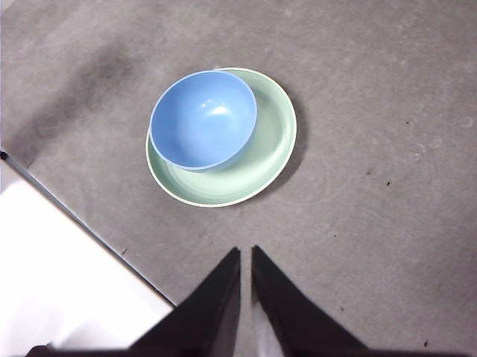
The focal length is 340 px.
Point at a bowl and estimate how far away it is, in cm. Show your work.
Location: (204, 118)
Opposite edges: (150, 121), (256, 121)
Size in pixels = 256 − 150 = 106 px
True size ≈ 13.3 cm
Depth = focal length × true size / size in pixels = 340 × 13.3 / 106 = 42.7 cm
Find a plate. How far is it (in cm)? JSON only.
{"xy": [261, 160], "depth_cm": 42.5}
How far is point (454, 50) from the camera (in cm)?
43.2
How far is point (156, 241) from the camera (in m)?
0.426
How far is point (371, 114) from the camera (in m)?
0.423
